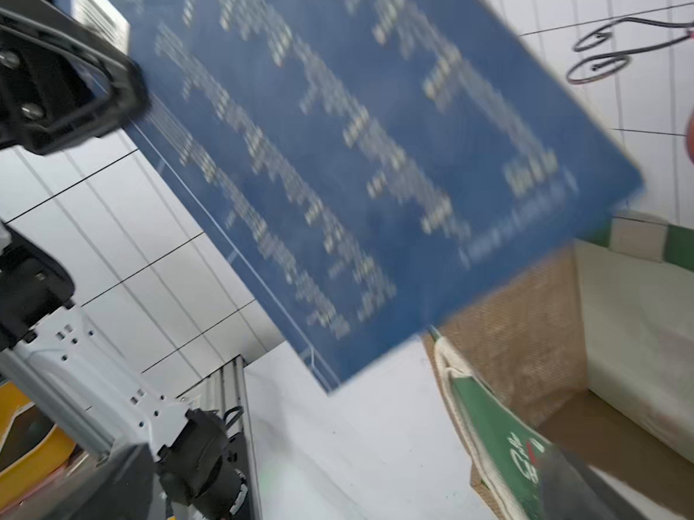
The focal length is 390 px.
[INFO] point 304,344 vs point 629,517 nearer: Point 629,517
[INFO] point 167,47 observed depth: 133 millimeters
[INFO] farther from camera (point 407,13 vs point 251,269): Point 251,269
[INFO] larger camera distance point 645,433 or point 544,13: Point 544,13
